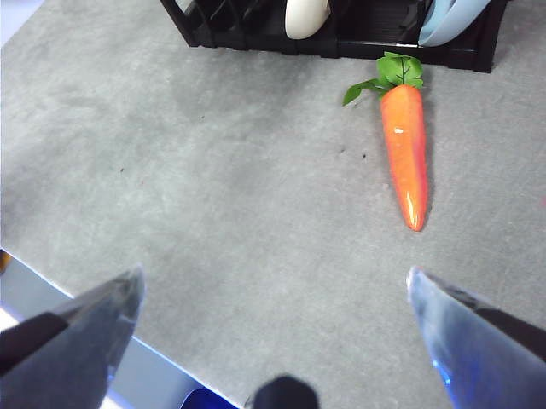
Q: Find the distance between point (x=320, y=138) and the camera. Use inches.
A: approx. 16.2 inches
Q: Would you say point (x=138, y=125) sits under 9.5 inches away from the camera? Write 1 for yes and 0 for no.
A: 0
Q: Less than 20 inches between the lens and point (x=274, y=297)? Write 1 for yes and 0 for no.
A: 1
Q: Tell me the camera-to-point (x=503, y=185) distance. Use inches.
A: approx. 12.9 inches
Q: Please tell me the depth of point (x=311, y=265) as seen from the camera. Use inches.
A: approx. 13.8 inches
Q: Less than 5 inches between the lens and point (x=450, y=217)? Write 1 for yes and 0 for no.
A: 0
